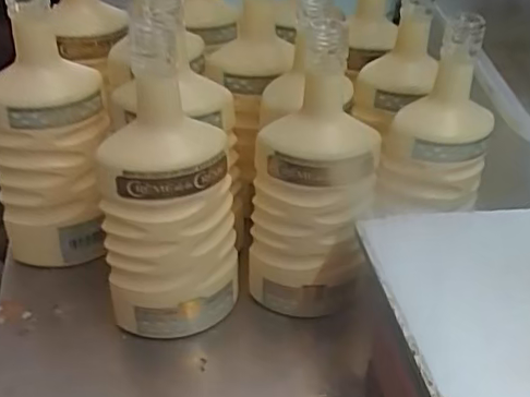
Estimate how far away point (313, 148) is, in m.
0.483
